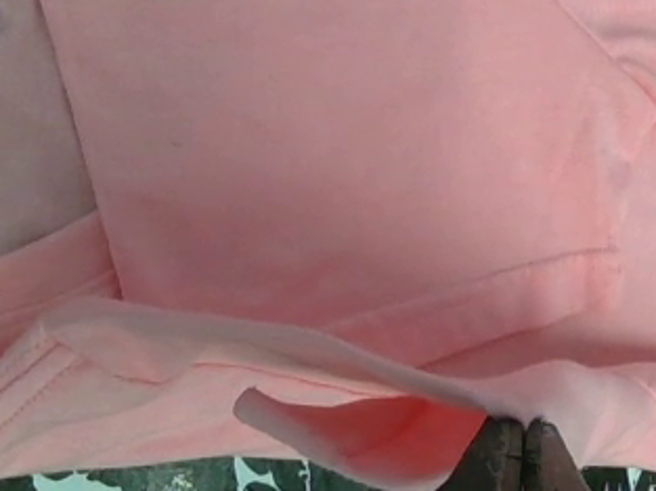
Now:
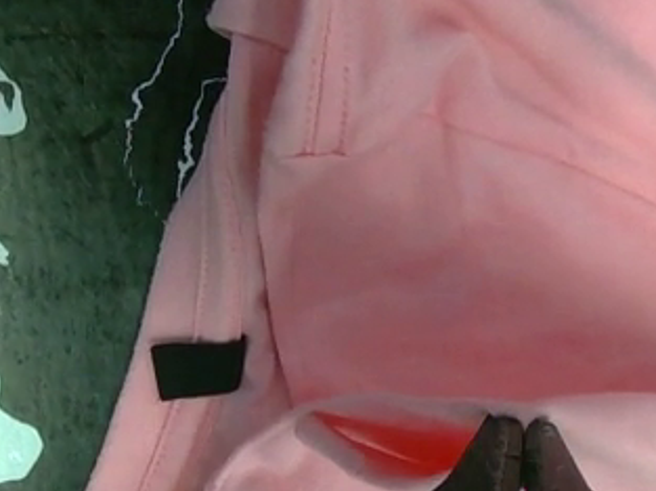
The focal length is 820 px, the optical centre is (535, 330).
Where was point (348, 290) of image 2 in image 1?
out of view
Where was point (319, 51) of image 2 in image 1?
out of view
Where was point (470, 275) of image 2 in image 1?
out of view
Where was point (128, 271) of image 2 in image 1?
out of view
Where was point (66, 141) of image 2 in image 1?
out of view
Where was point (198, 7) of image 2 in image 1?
out of view
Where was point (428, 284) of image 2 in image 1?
out of view
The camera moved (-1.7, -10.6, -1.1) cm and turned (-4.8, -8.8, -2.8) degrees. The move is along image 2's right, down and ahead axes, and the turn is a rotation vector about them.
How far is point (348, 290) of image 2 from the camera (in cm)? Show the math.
Match in image 1: out of view, so can't triangulate
Estimated depth ~ 21.0 cm
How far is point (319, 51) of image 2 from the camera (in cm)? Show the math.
Match in image 1: out of view, so can't triangulate
Estimated depth ~ 16.8 cm
